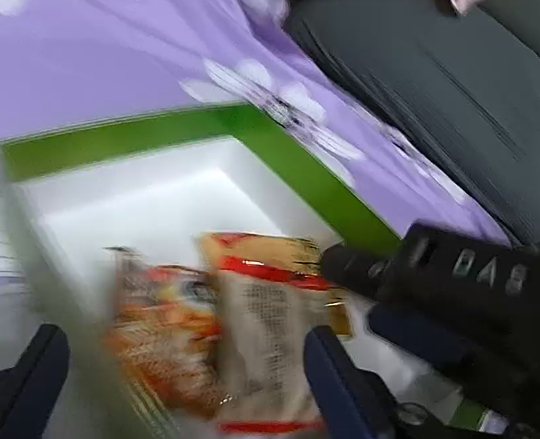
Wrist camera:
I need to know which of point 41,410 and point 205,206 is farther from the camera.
In this photo, of point 41,410 and point 205,206, the more distant one is point 205,206.
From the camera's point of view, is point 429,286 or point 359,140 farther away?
Between point 359,140 and point 429,286, the more distant from the lens is point 359,140.
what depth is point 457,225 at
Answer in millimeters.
Looking through the camera, point 457,225 is about 535 mm away.
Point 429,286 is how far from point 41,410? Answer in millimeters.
The distance of point 41,410 from point 429,286 is about 101 mm.
